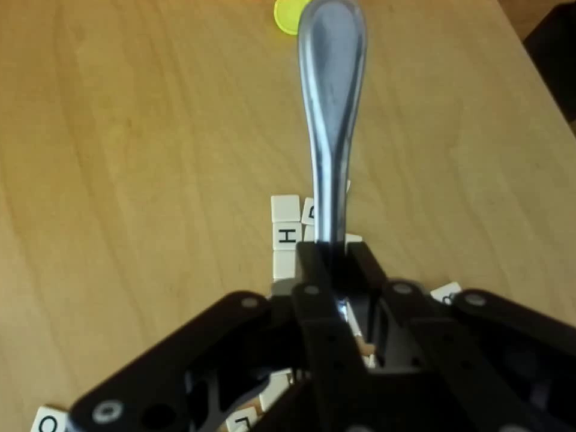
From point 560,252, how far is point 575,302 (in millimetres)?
33

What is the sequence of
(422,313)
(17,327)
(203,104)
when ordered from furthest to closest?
(203,104) > (17,327) > (422,313)

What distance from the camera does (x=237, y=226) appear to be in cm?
29.3

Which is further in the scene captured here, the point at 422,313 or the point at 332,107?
the point at 332,107

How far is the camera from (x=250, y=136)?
31.0 centimetres

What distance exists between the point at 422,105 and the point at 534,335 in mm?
244

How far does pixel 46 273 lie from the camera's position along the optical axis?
279mm

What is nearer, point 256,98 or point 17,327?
point 17,327

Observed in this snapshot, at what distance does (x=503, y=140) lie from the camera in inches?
12.66

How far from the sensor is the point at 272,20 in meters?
0.334

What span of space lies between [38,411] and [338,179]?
0.236m

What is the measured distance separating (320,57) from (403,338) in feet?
0.304

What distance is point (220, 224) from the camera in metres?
0.293

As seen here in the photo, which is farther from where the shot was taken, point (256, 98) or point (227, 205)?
point (256, 98)

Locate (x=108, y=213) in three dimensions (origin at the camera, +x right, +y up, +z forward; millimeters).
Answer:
(-122, 2, 291)

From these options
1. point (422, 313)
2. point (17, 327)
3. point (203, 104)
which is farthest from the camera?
point (203, 104)

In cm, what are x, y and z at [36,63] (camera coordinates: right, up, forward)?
(-18.7, 11.4, 31.6)

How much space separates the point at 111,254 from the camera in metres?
0.284

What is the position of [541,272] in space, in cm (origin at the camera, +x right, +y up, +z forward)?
(16.4, -3.7, 29.9)

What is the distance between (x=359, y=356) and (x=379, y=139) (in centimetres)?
24.2

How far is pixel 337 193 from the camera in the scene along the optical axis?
0.159 meters

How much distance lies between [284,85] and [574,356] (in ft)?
0.857

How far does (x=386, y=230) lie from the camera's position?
0.981ft
